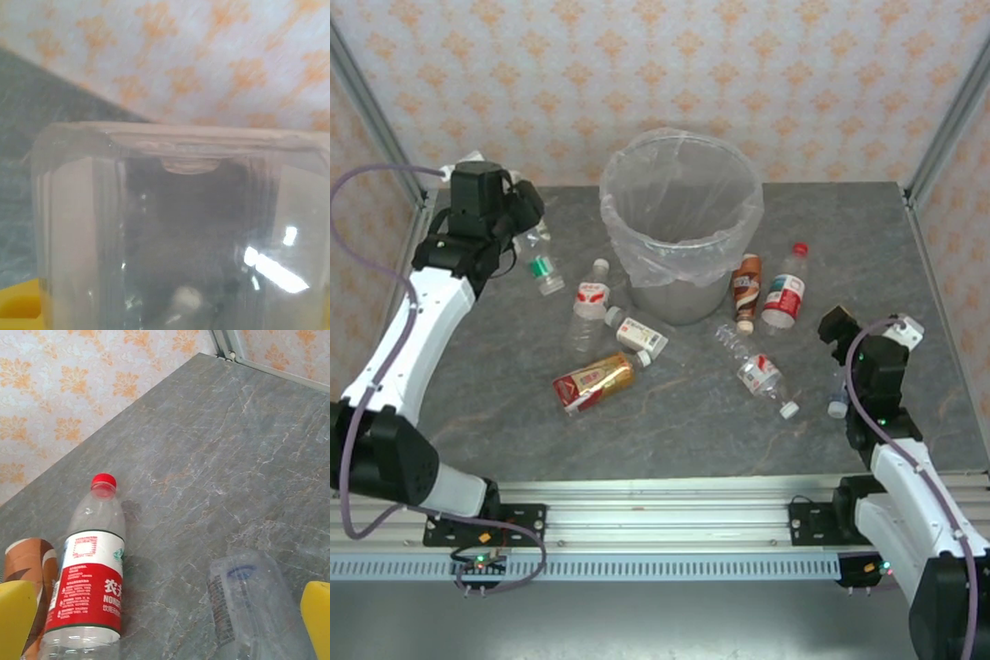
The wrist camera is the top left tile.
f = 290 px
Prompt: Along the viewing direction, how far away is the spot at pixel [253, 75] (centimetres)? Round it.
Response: About 40 cm

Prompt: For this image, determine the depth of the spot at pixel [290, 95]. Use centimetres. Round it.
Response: About 41 cm

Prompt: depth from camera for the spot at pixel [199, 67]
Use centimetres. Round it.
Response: About 42 cm

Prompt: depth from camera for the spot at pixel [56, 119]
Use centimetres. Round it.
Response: About 44 cm

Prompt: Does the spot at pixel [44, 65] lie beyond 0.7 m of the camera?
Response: No

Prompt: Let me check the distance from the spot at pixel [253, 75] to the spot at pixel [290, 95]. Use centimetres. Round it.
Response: About 6 cm

